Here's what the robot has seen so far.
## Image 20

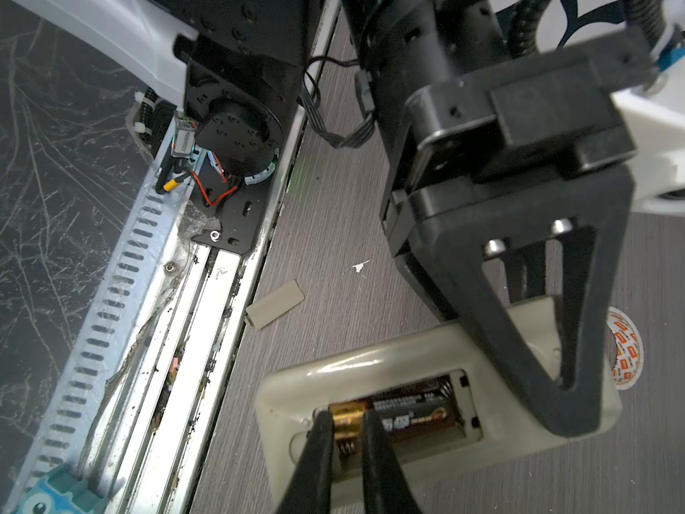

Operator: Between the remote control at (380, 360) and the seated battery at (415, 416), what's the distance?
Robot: 2.4 cm
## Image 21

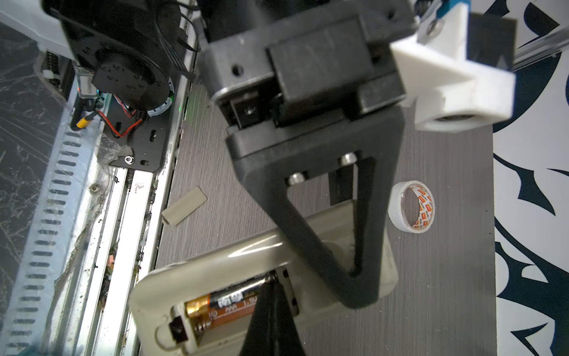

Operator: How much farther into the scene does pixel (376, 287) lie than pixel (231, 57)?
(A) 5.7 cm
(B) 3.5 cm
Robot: B
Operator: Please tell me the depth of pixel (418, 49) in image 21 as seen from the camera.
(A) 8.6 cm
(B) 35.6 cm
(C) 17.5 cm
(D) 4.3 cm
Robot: A
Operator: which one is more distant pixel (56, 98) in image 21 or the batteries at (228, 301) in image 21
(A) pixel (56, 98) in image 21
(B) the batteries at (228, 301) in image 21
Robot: A
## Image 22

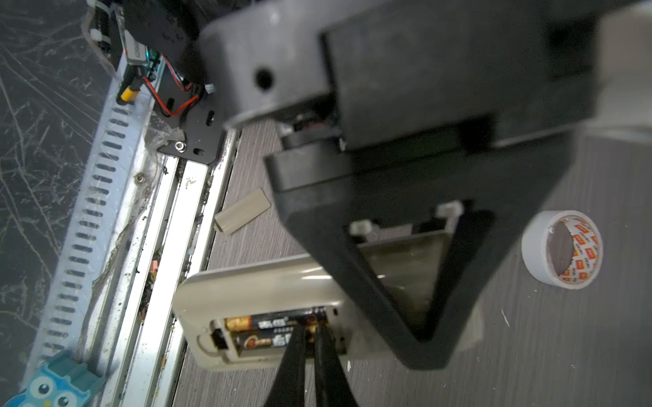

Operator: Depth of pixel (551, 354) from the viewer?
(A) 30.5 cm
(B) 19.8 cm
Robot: A
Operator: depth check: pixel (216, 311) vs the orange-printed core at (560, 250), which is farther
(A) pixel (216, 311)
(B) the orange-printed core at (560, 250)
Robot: B
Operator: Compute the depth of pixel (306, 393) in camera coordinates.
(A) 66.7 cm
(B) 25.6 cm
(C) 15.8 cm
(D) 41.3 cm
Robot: B
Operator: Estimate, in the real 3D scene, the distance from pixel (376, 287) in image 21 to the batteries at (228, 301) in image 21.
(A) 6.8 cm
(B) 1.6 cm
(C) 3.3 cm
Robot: A
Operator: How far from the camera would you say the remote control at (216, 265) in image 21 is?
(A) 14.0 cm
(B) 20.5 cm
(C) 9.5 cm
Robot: C
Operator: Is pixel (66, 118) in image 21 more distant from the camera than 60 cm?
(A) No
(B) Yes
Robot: A
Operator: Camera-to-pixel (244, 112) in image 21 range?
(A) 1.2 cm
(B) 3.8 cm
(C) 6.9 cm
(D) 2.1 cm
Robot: C
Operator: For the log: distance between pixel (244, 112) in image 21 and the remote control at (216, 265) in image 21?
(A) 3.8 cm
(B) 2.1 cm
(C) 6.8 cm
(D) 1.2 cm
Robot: C
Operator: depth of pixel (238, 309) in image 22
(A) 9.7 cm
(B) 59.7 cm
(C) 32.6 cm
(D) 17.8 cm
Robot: A
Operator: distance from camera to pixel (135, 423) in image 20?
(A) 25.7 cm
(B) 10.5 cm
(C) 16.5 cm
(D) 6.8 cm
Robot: A
